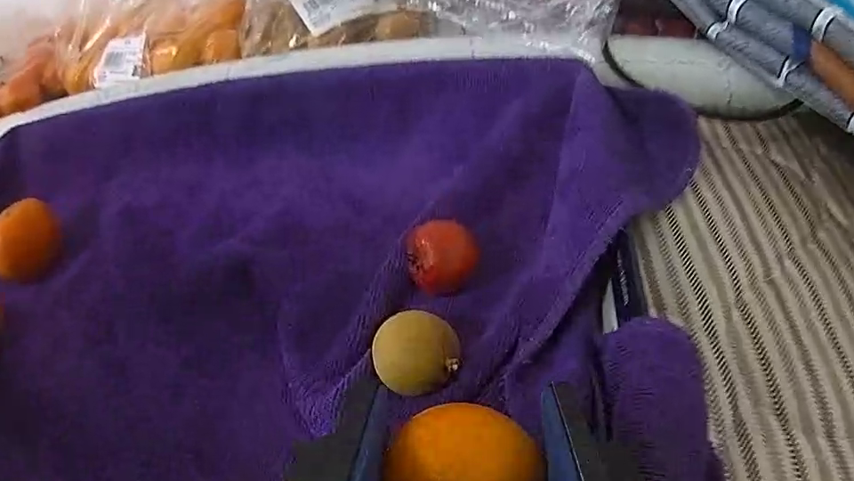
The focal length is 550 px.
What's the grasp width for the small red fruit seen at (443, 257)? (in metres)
Around 0.022 m

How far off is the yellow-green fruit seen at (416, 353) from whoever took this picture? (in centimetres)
Around 14.5 cm

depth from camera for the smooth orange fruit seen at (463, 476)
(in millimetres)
Around 102 mm

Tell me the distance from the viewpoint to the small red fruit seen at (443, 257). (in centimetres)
Around 16.8 cm

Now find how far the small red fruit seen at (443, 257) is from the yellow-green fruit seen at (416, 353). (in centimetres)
Around 3.5 cm

